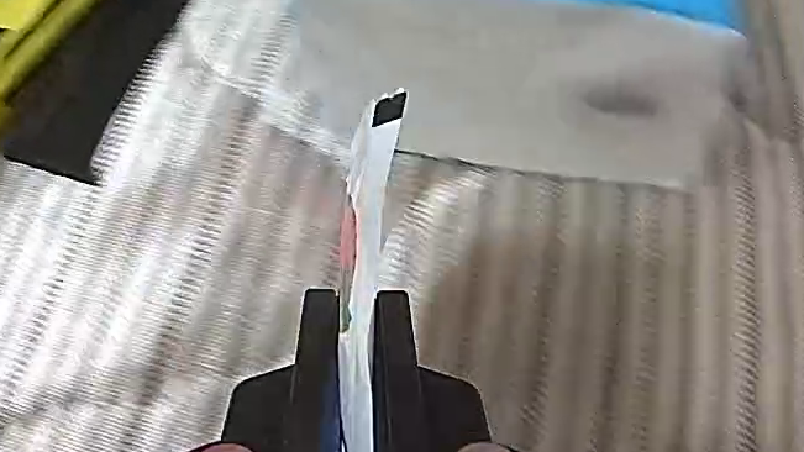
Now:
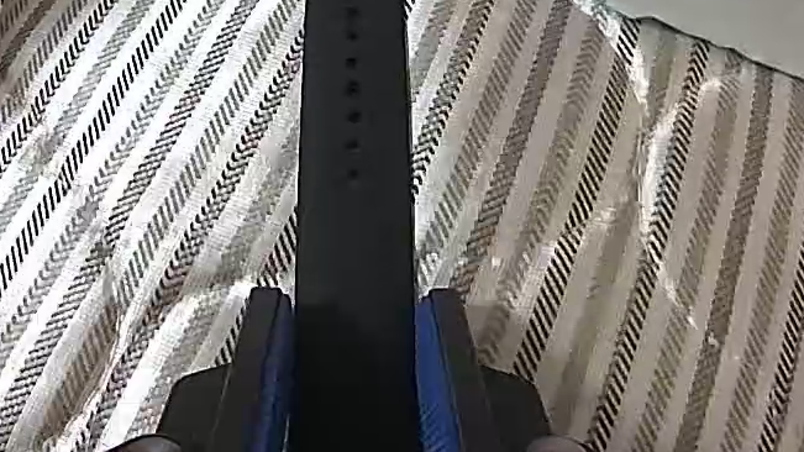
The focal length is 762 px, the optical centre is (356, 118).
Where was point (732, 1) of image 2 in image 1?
[433, 120]
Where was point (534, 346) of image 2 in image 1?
hidden
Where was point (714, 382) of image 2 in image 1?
out of view
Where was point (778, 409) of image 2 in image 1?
out of view
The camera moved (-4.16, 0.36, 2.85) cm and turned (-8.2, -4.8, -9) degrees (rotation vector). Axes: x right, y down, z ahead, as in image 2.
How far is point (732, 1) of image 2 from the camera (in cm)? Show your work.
Match in image 1: (433, 120)
Lens distortion: too large to triangulate
Depth by eye ≈ 13.6 cm
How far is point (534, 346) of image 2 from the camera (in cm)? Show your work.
Match in image 1: hidden, so can't triangulate
Depth by eye ≈ 12.3 cm
